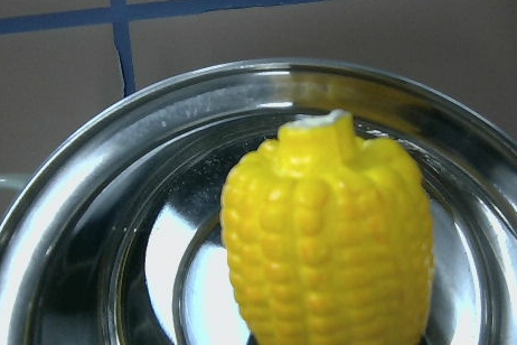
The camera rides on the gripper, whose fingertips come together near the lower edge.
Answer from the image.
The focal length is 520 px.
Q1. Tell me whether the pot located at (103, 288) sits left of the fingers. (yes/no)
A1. yes

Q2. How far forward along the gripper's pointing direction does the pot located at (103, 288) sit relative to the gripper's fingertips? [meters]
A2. 0.085

